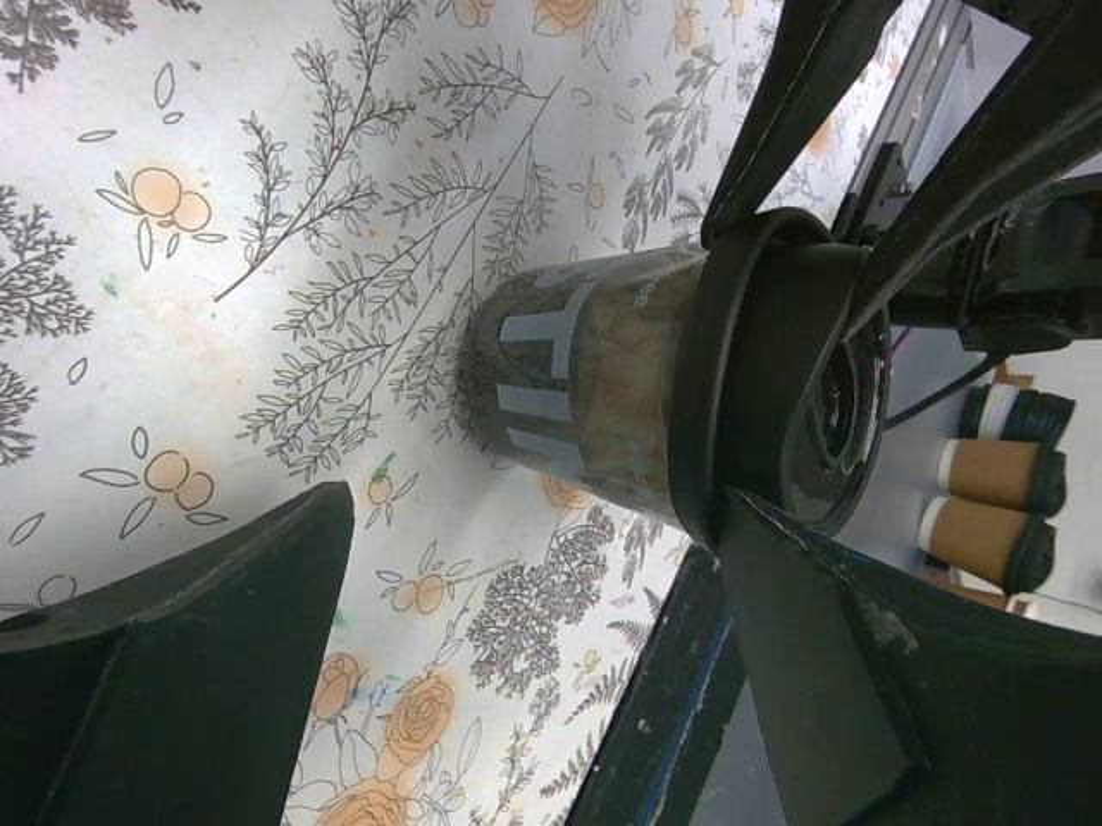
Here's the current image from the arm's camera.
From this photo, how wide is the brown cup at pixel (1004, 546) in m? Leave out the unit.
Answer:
0.073
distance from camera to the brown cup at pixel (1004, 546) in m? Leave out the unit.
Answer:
0.636
